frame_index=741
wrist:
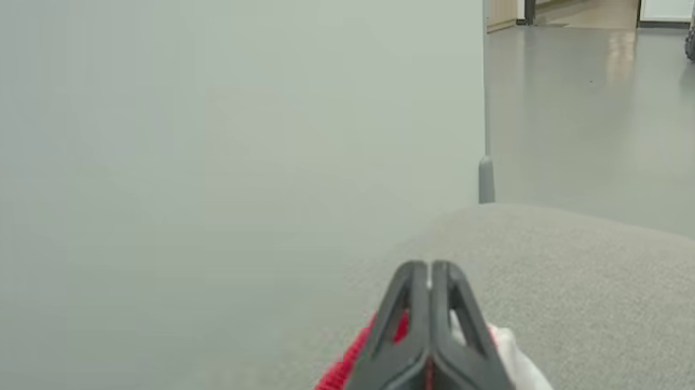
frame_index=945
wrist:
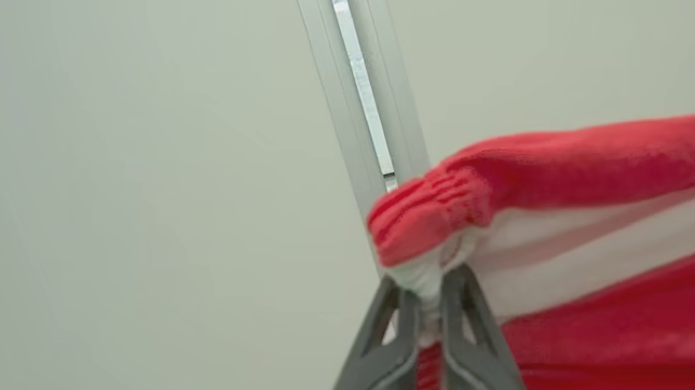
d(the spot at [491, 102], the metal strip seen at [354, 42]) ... 15.1 cm
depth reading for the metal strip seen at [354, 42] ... 53.9 cm
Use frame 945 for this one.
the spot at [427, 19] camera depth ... 54.3 cm
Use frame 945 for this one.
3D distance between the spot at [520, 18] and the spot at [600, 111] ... 13.2 cm
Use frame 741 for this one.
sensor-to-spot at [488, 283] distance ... 42.8 cm
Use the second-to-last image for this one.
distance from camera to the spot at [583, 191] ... 159.1 cm
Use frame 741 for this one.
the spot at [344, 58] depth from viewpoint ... 77.4 cm
